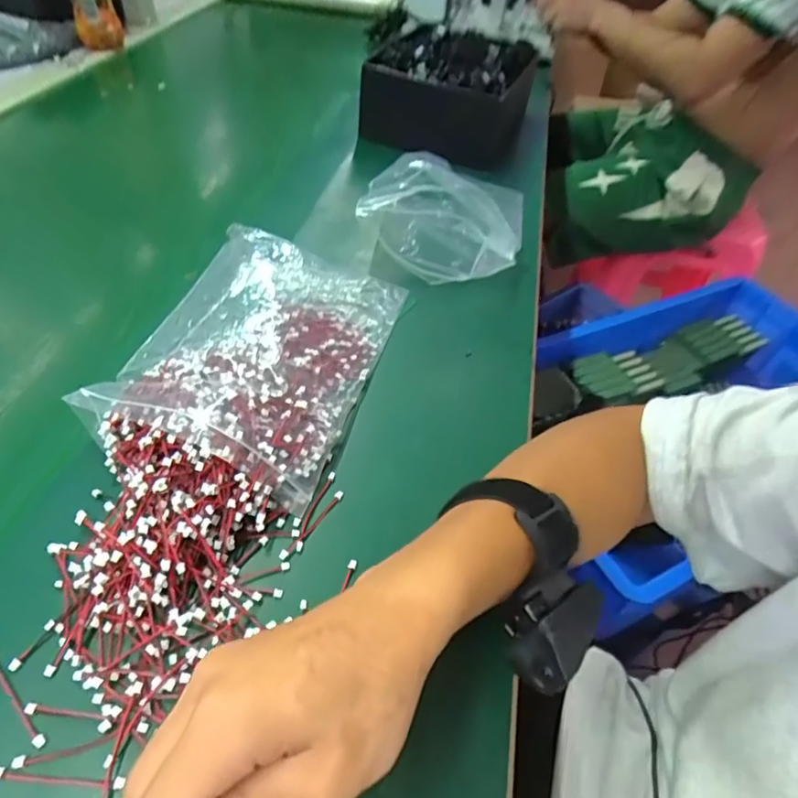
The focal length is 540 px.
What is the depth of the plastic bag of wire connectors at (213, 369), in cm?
41.6
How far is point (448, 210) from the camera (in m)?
0.480
